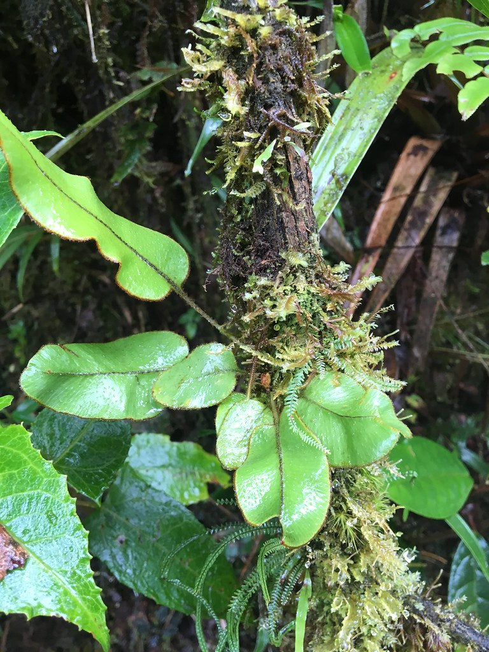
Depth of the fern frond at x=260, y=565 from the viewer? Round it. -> It's 35 cm away.
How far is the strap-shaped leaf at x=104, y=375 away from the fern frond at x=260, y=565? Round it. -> My estimate is 17 cm.
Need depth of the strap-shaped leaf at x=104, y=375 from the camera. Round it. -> It's roughly 34 cm from the lens.
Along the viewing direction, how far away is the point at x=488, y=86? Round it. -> Depth: 39 cm.
